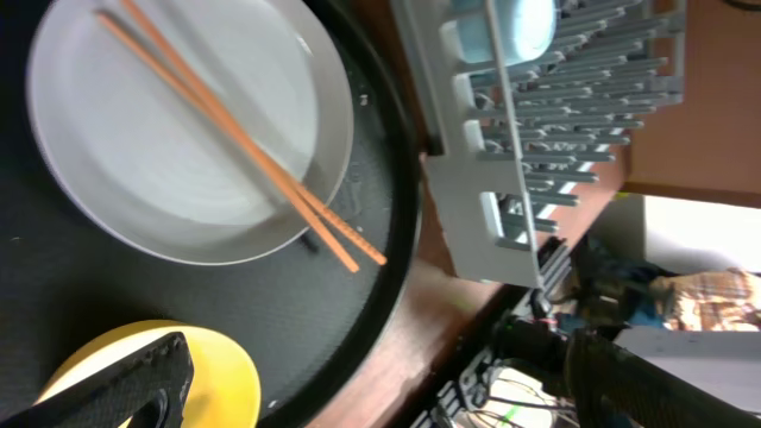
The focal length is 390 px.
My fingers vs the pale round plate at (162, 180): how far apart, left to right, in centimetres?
13.4 cm left, roughly.

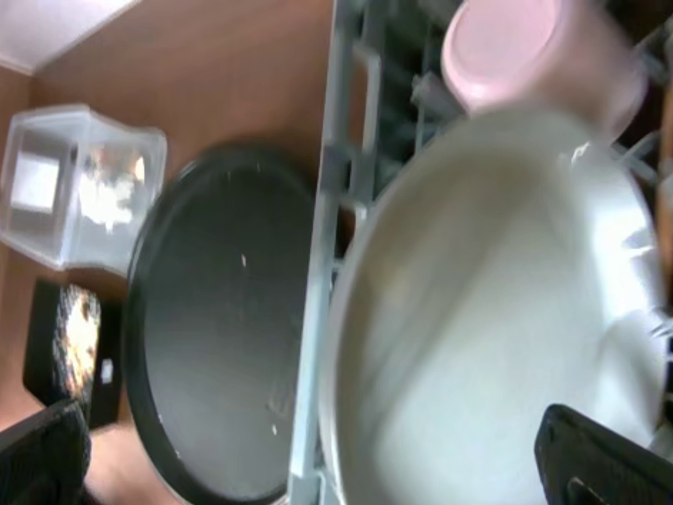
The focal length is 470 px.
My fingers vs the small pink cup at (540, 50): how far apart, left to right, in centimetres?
9.1 cm right, roughly.

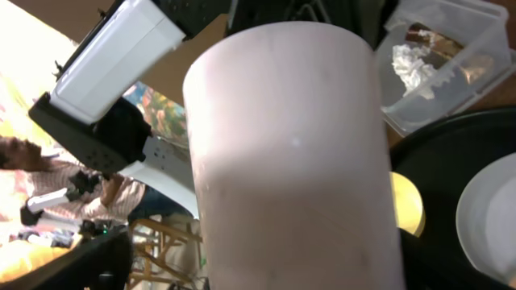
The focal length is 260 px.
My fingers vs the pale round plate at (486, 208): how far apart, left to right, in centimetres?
29.0 cm right, roughly.

